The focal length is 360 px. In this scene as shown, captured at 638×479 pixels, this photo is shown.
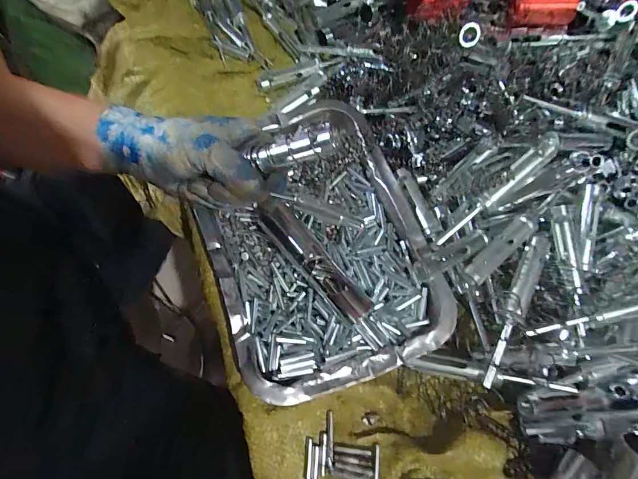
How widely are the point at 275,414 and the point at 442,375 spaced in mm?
141

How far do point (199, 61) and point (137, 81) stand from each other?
2.90 inches

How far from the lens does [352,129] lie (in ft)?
1.167

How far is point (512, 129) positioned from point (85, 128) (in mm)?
375

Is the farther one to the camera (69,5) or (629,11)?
(69,5)

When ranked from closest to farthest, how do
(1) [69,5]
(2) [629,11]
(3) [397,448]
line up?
(3) [397,448] → (2) [629,11] → (1) [69,5]

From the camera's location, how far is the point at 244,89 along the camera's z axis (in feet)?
1.323

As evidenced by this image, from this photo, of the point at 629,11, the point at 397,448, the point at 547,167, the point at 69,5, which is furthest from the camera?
the point at 69,5

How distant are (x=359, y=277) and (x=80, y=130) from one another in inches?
10.06

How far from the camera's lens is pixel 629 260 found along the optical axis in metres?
0.325

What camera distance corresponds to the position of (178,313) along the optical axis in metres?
0.845

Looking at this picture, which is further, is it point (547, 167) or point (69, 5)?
point (69, 5)

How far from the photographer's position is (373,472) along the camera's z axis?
276mm

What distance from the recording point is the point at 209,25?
41.3 centimetres

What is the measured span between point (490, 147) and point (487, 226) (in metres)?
0.076

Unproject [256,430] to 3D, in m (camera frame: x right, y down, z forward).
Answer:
(-0.048, 0.146, 0.276)

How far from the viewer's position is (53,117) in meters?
0.287

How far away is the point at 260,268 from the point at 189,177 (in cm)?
9.6

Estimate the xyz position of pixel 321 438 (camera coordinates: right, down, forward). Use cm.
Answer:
(0.2, 15.4, 28.1)

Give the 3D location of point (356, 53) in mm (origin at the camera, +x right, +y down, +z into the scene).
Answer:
(42, -208, 405)

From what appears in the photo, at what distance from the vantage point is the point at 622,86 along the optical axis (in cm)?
37.8

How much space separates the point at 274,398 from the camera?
26.9 centimetres

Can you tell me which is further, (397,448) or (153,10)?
(153,10)
